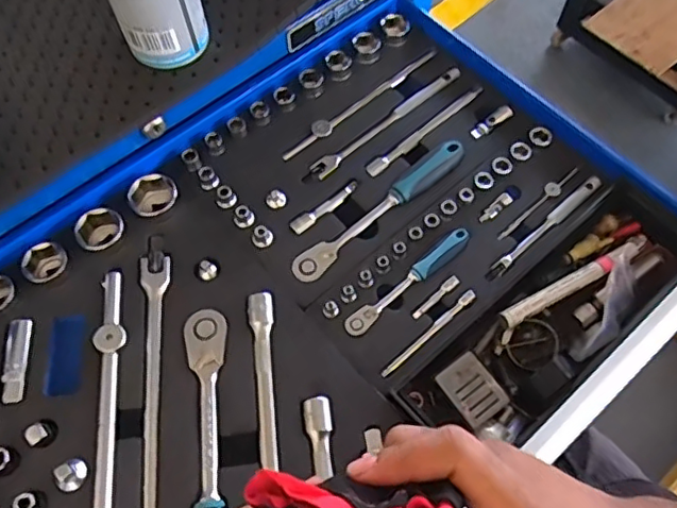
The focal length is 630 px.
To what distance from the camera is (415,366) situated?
480mm

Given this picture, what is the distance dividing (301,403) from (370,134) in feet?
0.846

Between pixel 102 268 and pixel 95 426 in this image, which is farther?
pixel 102 268

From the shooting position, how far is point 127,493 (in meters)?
0.446

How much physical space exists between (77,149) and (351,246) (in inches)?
9.00

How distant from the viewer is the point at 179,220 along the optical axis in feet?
1.789

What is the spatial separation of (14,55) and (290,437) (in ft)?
1.278

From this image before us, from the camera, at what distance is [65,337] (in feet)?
1.638

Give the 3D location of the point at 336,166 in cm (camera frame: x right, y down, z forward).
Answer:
(-0.2, -7.9, 56.6)

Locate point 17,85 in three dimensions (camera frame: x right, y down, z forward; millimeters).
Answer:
(-261, -137, 514)

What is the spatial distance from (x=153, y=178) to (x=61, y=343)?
15.9cm

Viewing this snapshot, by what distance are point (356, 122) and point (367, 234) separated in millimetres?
120

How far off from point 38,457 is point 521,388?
1.182ft

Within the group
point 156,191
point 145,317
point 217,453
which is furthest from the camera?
point 156,191

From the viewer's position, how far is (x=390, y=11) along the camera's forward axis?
647mm

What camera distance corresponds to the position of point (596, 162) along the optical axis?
561mm

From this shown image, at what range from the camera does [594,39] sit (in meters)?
1.747

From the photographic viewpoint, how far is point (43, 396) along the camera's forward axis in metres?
0.477

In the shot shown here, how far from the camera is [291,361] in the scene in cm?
48.3

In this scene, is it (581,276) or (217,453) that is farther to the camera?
(581,276)

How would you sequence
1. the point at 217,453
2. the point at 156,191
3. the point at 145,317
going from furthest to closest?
the point at 156,191 → the point at 145,317 → the point at 217,453

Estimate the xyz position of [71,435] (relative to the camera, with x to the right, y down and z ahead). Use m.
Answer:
(-0.195, 0.132, 0.462)

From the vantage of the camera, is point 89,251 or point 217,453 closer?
point 217,453
